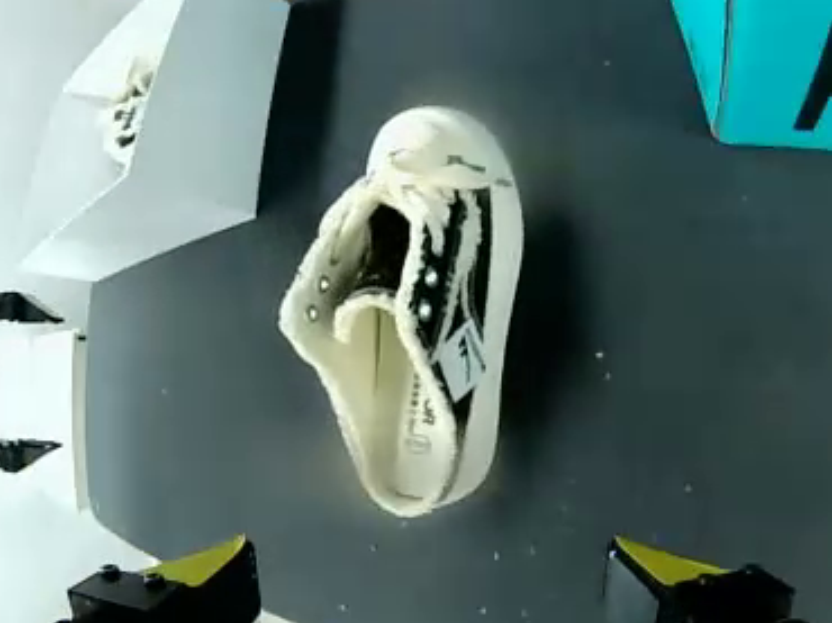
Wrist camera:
Tell me how wide the shoe is.
(a) 5 centimeters
(b) 13 centimeters
(c) 8 centimeters
(d) 3 centimeters
(b)
Which is the closer of the two, the white shoebox or the shoe?
(a) the shoe
(b) the white shoebox
(a)
